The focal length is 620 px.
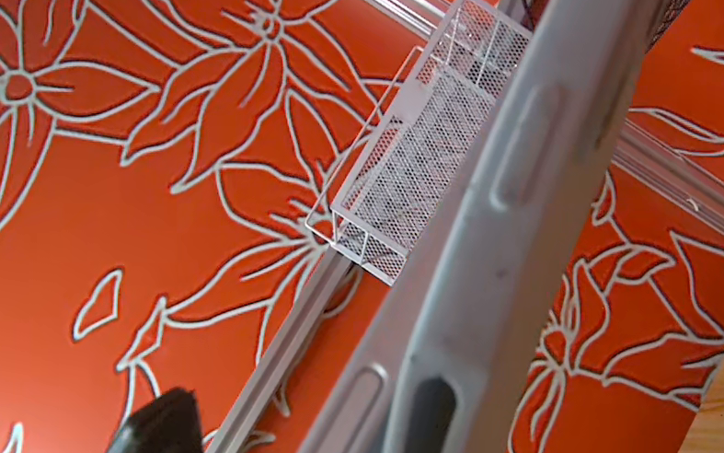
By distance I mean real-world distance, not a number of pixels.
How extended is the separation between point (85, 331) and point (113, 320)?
3.3cm

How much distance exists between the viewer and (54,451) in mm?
666

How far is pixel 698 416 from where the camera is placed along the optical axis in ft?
2.048

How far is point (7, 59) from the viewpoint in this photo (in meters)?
0.789

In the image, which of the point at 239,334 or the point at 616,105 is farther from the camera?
the point at 239,334

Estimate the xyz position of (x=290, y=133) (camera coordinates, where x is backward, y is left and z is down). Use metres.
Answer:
(-0.772, 0.084, -0.098)

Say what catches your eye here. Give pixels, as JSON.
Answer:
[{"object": "phone case", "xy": [493, 271]}]

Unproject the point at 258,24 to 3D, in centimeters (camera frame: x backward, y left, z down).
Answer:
(-81.1, 12.4, -22.4)

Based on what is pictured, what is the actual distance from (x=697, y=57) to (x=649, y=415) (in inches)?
14.37

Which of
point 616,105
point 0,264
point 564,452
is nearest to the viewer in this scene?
point 616,105

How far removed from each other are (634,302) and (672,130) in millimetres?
189

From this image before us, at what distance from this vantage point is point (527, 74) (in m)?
0.078

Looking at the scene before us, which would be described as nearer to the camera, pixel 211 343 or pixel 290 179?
pixel 211 343

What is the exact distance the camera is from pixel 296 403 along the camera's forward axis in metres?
0.681

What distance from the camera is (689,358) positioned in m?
0.706

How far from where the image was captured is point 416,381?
6.5cm

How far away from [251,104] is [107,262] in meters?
0.243

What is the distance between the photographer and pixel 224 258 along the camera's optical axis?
728 mm
